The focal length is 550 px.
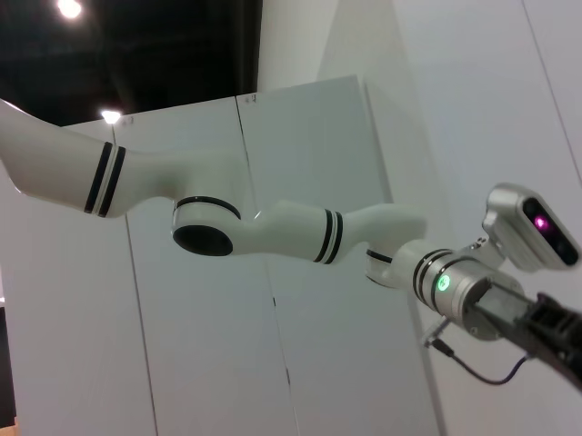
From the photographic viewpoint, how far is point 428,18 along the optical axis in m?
1.048

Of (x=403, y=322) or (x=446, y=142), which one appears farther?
(x=403, y=322)

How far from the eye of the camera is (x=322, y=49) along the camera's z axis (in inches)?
83.20

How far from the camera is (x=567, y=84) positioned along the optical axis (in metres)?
0.712

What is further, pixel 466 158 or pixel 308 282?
pixel 308 282

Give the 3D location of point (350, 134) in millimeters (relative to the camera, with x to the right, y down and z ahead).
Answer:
(162, -260, 1666)

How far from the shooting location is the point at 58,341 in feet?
5.087

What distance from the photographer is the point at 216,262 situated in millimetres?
1606

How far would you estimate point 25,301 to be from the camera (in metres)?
1.572

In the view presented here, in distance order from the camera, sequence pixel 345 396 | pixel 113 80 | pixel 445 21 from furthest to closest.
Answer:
pixel 113 80 > pixel 345 396 > pixel 445 21

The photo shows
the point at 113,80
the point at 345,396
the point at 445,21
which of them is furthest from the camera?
the point at 113,80

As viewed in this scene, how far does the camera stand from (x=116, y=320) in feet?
5.146

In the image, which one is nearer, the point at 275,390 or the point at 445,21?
the point at 445,21

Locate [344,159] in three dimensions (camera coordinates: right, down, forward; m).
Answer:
(0.142, -0.184, 1.653)

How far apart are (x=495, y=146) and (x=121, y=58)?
14.324 feet

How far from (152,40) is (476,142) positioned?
4.208 metres

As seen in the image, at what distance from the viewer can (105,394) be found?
1.525 m

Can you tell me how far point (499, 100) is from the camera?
86.7 centimetres

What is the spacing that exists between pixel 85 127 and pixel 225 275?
2.064 feet

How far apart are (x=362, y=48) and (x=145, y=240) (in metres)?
0.857

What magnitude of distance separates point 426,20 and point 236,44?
341.7 cm

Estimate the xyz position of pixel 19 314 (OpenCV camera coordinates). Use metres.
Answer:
(-0.779, 0.265, 1.562)

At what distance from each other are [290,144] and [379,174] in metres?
0.284
